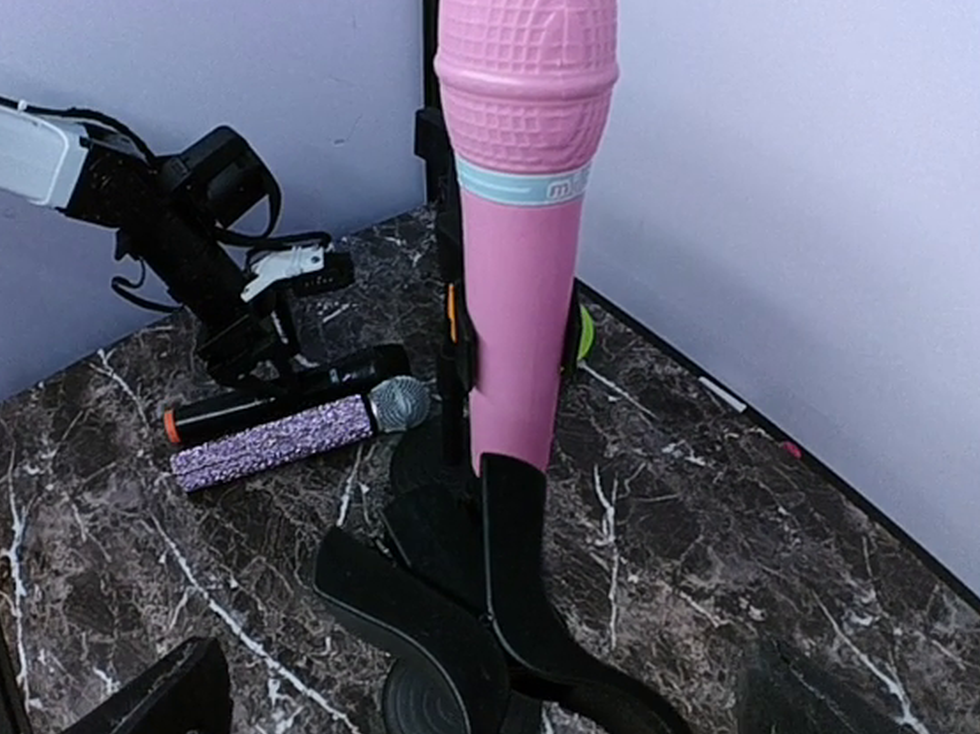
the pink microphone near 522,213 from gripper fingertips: 4.3 in.
